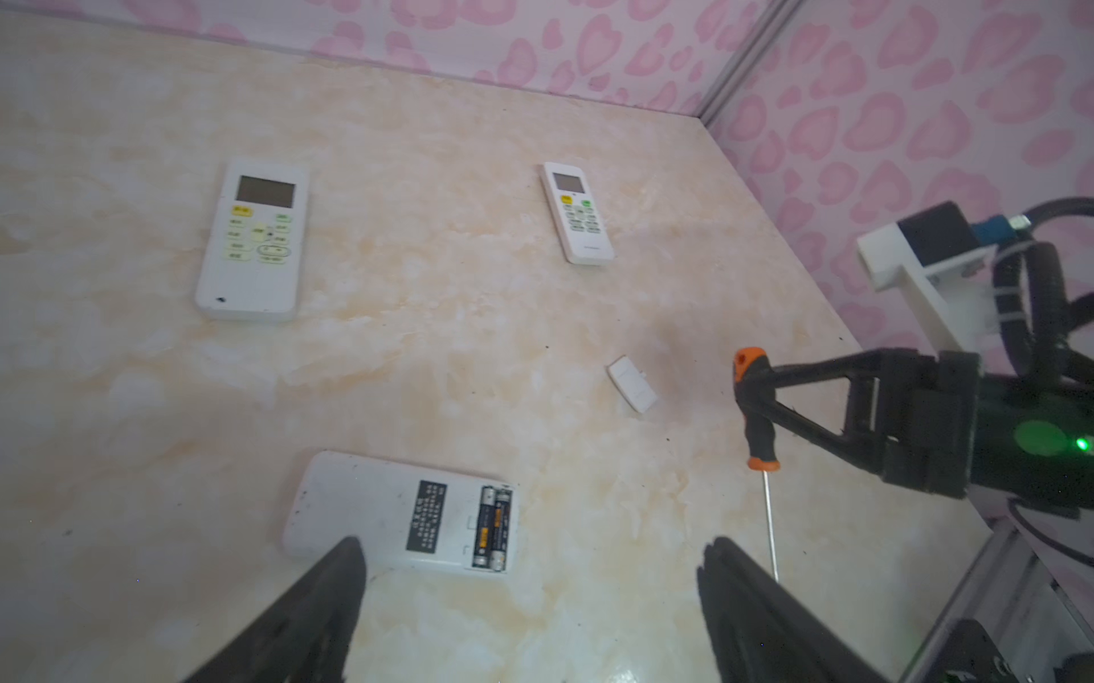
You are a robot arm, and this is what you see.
length estimate for the face-down white plastic remote - 132 mm
more distant: the face-down white plastic remote or the orange-and-black-handled screwdriver - The orange-and-black-handled screwdriver
the orange-and-black-handled screwdriver seen at column 759, row 434 to the face-down white plastic remote seen at column 366, row 508 dist - 259 mm
